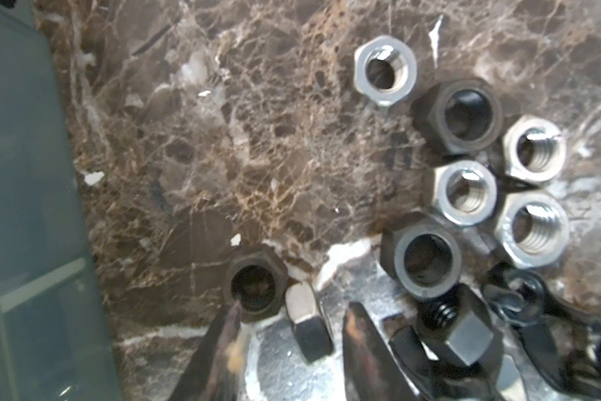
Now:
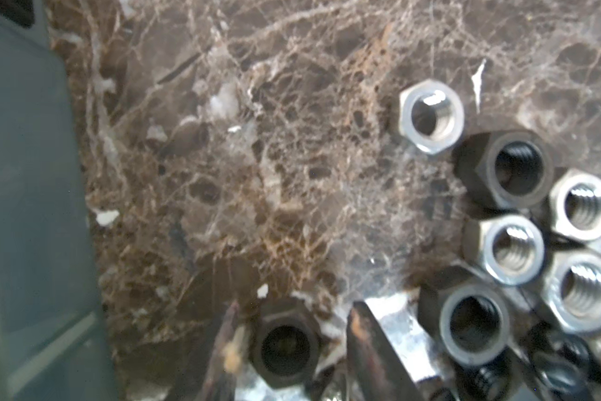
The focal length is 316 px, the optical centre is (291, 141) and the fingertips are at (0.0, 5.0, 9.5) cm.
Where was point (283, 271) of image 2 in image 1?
[254, 222]
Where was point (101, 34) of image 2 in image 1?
[80, 12]
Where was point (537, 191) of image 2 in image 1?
[487, 135]
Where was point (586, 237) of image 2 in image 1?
[538, 178]
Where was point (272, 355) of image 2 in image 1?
[245, 296]
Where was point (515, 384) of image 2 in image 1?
[463, 312]
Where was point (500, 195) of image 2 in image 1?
[451, 141]
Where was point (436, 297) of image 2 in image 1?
[392, 237]
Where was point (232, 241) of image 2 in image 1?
[206, 195]
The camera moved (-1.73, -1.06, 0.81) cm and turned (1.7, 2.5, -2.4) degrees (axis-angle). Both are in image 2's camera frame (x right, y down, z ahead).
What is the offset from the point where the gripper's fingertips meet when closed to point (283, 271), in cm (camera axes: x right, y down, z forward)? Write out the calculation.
Same point in image 1: (254, 222)
Lens distortion: small
With the camera's turn undone = (254, 222) rotated by (-1.7, -2.5, 2.4) degrees = (236, 231)
Shift in x = 236 − 283 = -47 px
Pixels from centre = 236 − 291 = -55 px
Depth = (focal length × move right − pixels from centre × move ahead) ÷ shift = (316 × (-1.73) − (-55) × 0.81) ÷ (-47) = (-546.68 − (-44.55)) ÷ (-47) = -502.13 ÷ (-47) = 10.7 cm
Right of the camera ≈ -0.3 cm
Down from the camera ≈ 4.1 cm
From the fingertips = (right, down, depth) − fingertips = (-0.3, 4.1, 10.7) − (0.0, 5.0, 9.5) = (-0.3, -0.9, 1.2) cm
Is that point where the fingertips would close? maybe
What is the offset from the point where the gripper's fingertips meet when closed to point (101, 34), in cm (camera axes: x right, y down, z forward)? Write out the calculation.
Same point in image 1: (80, 12)
Lens distortion: small
With the camera's turn undone = (80, 12) rotated by (-1.7, -2.5, 2.4) degrees = (68, 10)
Shift in x = 68 − 101 = -33 px
Pixels from centre = 68 − 291 = -223 px
Depth = (focal length × move right − pixels from centre × move ahead) ÷ shift = (316 × (-1.73) − (-223) × 0.81) ÷ (-33) = (-546.68 − (-180.63)) ÷ (-33) = -366.05 ÷ (-33) = 11.1 cm
Right of the camera ≈ -6.7 cm
Down from the camera ≈ -3.5 cm
From the fingertips = (right, down, depth) − fingertips = (-6.7, -3.5, 11.1) − (0.0, 5.0, 9.5) = (-6.7, -8.5, 1.6) cm
Is that point where the fingertips would close? no
